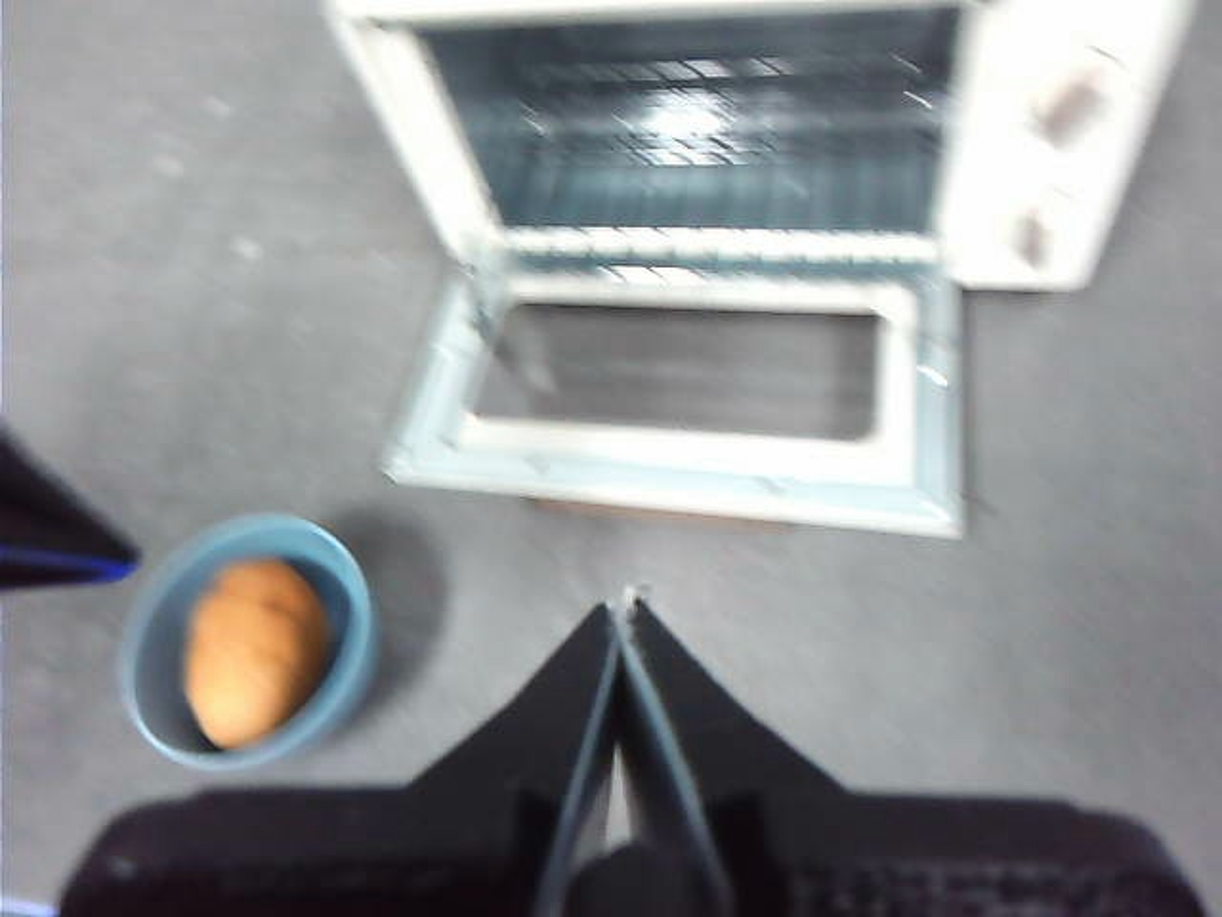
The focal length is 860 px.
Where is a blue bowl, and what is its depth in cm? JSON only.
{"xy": [346, 640], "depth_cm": 44.9}
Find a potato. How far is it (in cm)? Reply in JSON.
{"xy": [254, 652], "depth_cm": 40.3}
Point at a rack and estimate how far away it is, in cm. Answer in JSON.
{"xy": [707, 161], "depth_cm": 49.0}
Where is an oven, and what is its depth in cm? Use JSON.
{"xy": [1070, 115], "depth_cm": 36.6}
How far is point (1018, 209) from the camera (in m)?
0.42
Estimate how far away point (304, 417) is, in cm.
54.2
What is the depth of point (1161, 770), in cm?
36.9
